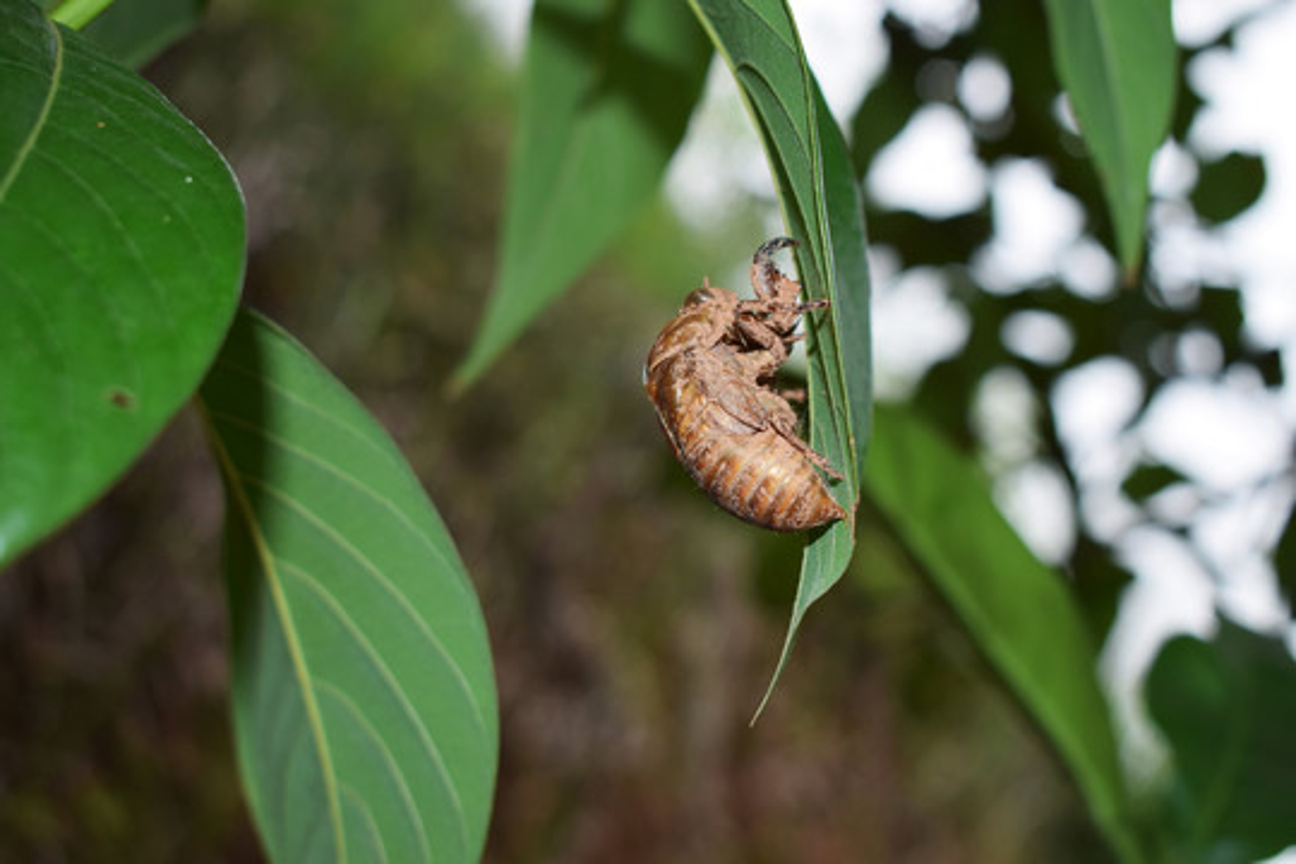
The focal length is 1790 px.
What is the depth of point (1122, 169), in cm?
16.7
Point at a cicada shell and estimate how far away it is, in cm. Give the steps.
Location: (740, 402)
Edges: (711, 286), (771, 529)
Size in pixels = sqrt((771 - 711)^2 + (529 - 286)^2) = 250 px
Physical size: about 2.5 cm
Depth = focal length * physical size / size in pixels = 1790 * 2.5 / 250 = 17.9 cm
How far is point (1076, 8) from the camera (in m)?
0.17
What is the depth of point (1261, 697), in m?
0.23
